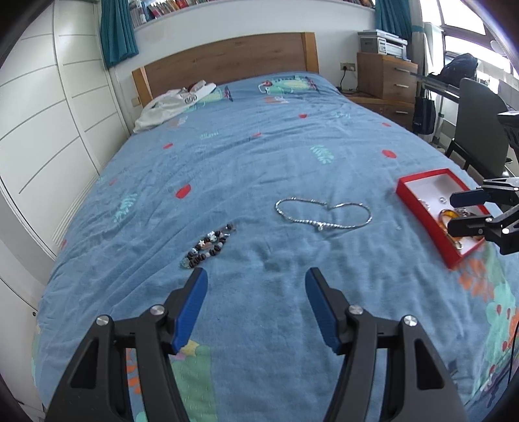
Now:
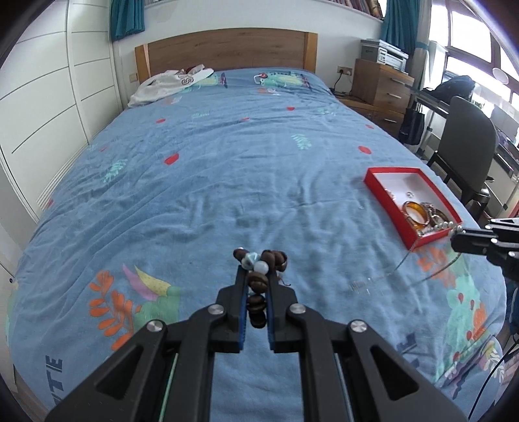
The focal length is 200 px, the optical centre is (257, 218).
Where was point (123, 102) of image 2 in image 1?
[129, 128]
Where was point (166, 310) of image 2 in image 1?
[197, 371]
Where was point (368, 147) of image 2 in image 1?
[391, 150]
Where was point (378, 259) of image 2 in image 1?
[421, 288]
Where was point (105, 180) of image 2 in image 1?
[116, 219]
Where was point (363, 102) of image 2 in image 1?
[372, 97]
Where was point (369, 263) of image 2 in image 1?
[413, 294]
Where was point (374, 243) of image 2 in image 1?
[416, 270]
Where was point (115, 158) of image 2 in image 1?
[124, 193]
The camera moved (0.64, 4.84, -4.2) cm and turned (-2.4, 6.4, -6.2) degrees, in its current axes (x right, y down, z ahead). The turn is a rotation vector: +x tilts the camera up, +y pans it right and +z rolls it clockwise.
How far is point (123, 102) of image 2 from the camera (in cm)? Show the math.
Match in image 1: (129, 128)
Lens distortion: too large to triangulate
Depth ≈ 137.5 cm
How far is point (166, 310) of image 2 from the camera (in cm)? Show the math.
Match in image 1: (197, 371)
Lens distortion: too large to triangulate
Depth ≈ 22.3 cm
